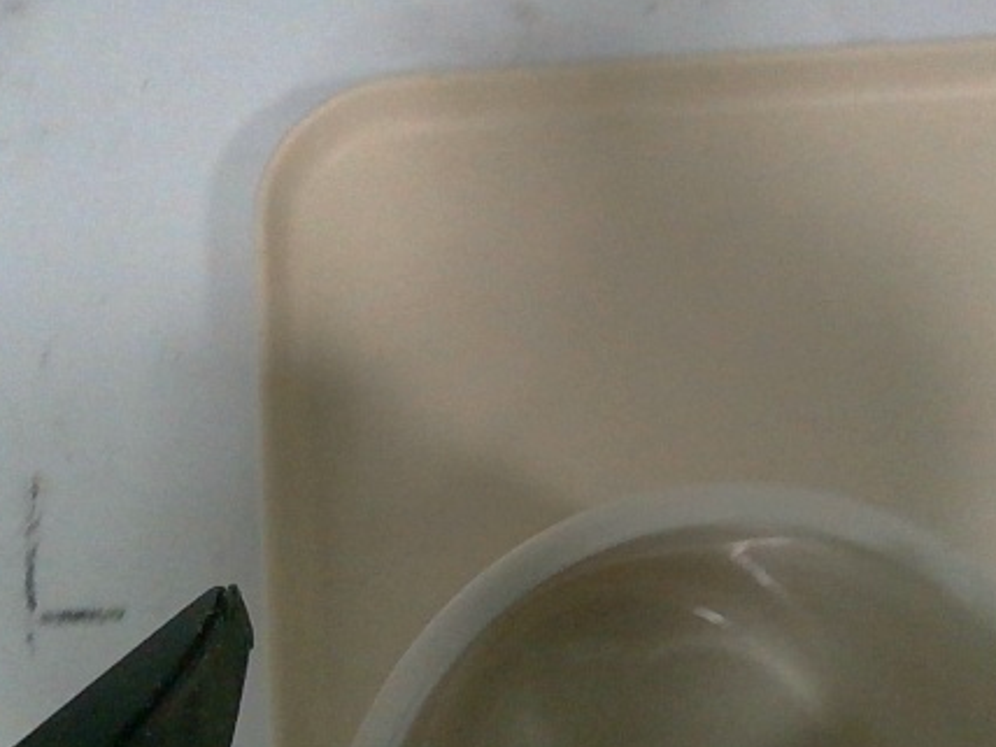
Going 20 cm along the direction the fingers point: short of the plate at pixel (710, 294) still? Yes or no?
No.
Is the plate at pixel (710, 294) leftward or rightward of the gripper?
Right.
